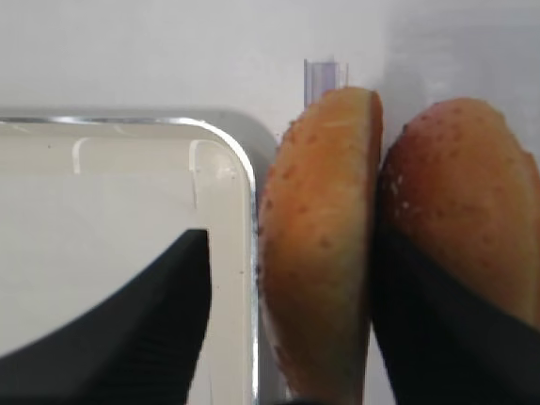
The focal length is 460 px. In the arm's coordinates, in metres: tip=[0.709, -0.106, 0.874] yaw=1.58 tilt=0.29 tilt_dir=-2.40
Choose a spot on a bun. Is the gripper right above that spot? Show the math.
Bun: pixel (317, 207)
Spot straight below the gripper: (289, 258)
Error right in the image ≈ 0.009 m
Error up in the image ≈ 0.020 m
Image right, in the arm's axes = (cos(yaw), sin(yaw)) = (cos(1.58), sin(1.58)) = (-0.009, 1.000)
Image up, in the arm's axes = (-sin(yaw), cos(yaw)) = (-1.000, -0.009)
Move = error right × image right + error up × image up = 0.009 × (-0.009, 1.000) + 0.020 × (-1.000, -0.009) = (-0.020, 0.009) m
Target = tip + move = (0.709, -0.106) + (-0.020, 0.009) = (0.689, -0.097) m
Length of the move = √((-0.020)² + 0.009²) = 0.022 m
Lined up (within 0.02 m)? 0.022 ≥ 0.02, so no
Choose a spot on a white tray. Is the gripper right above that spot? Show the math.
White tray: pixel (78, 186)
Spot straight below the gripper: (289, 258)
Error right in the image ≈ -0.118 m
Error up in the image ≈ -0.002 m
Image right, in the arm's axes = (cos(yaw), sin(yaw)) = (cos(1.58), sin(1.58)) = (-0.009, 1.000)
Image up, in the arm's axes = (-sin(yaw), cos(yaw)) = (-1.000, -0.009)
Move = error right × image right + error up × image up = -0.118 × (-0.009, 1.000) + (-0.002) × (-1.000, -0.009) = (0.003, -0.118) m
Target = tip + move = (0.709, -0.106) + (0.003, -0.118) = (0.712, -0.224) m
Length of the move = √(0.003² + (-0.118)²) = 0.118 m
Lined up (within 0.02 m)? 0.118 ≥ 0.02, so no
